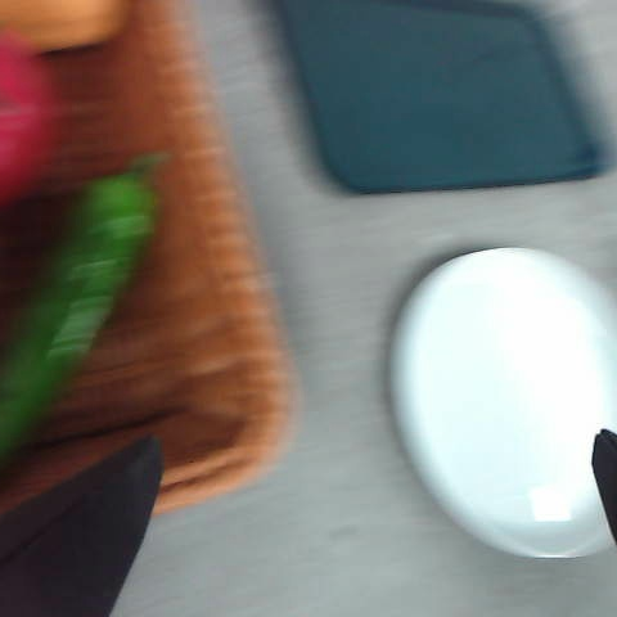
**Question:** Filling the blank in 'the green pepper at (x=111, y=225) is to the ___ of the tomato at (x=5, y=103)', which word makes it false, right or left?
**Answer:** left

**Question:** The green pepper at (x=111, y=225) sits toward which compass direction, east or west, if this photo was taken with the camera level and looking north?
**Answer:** west

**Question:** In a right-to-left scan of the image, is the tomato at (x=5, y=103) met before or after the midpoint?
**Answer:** after

